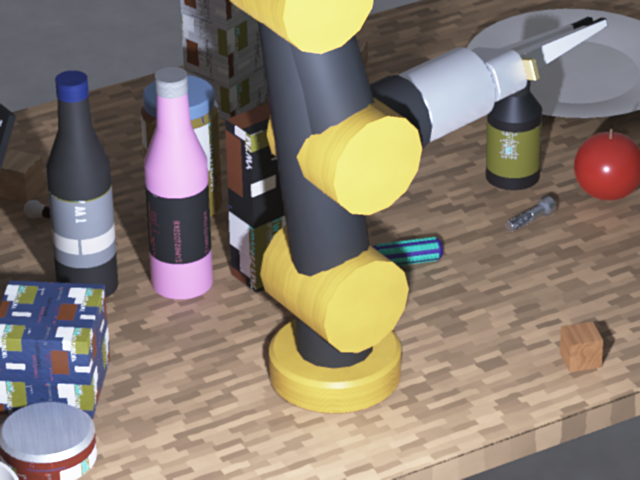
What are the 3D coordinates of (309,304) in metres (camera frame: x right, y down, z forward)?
(-0.009, 0.057, 2.271)

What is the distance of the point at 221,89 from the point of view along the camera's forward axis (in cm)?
274.4

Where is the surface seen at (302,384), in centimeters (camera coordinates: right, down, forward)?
(-1.6, 13.0, 231.2)

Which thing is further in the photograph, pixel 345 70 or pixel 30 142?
pixel 30 142

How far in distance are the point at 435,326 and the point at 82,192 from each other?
0.356 meters

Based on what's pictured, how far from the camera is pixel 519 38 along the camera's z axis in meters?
2.885

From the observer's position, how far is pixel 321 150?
85.18 inches

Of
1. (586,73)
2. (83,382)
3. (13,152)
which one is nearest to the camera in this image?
(83,382)

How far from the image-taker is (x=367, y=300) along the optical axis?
7.469 ft

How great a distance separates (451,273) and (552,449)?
1002mm

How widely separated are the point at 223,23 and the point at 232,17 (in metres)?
0.011

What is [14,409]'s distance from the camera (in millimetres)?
2326

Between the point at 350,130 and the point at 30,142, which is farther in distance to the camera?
the point at 30,142

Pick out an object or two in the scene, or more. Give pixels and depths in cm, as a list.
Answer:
- block (581, 346): 235.9 cm
- bottle (177, 195): 241.7 cm

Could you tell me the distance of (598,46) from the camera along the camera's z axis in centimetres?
287.9

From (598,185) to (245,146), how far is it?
39.4cm

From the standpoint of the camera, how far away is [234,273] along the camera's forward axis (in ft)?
8.229

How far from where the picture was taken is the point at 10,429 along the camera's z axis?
225.5cm
